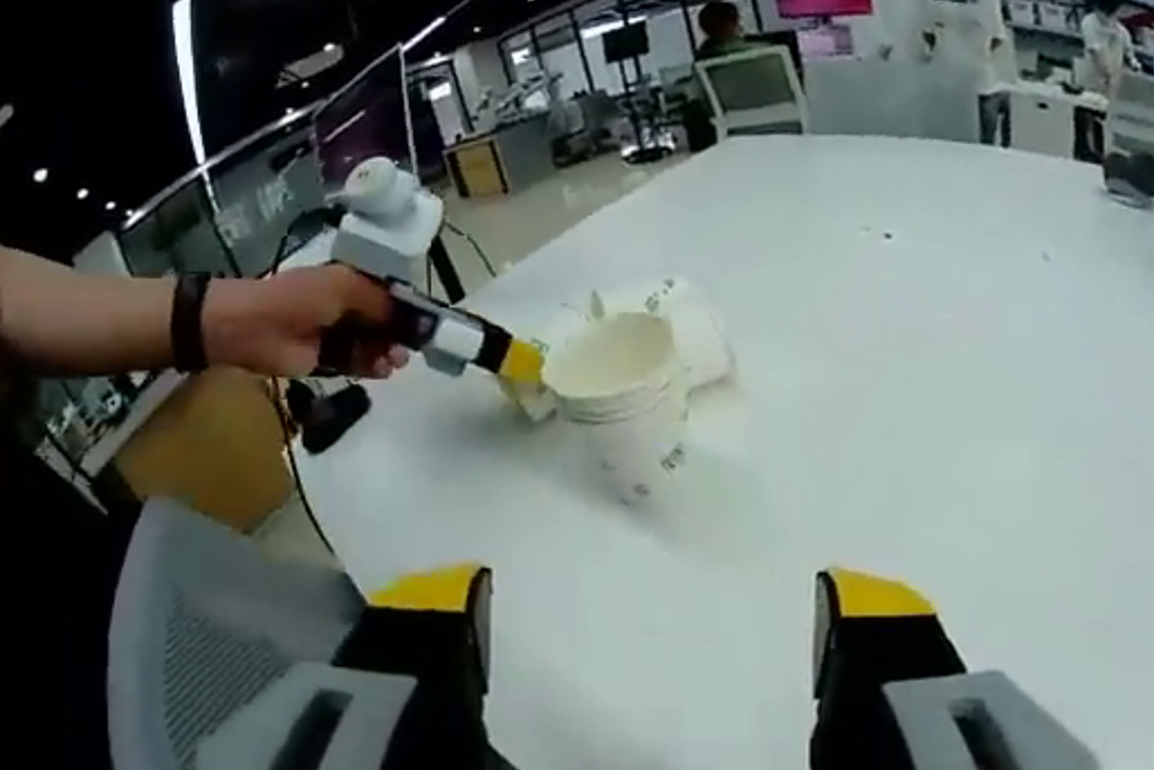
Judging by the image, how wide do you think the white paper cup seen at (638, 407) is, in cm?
6.3 cm
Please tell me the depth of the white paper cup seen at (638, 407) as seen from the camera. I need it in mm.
229 mm
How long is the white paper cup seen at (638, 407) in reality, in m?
0.095 m
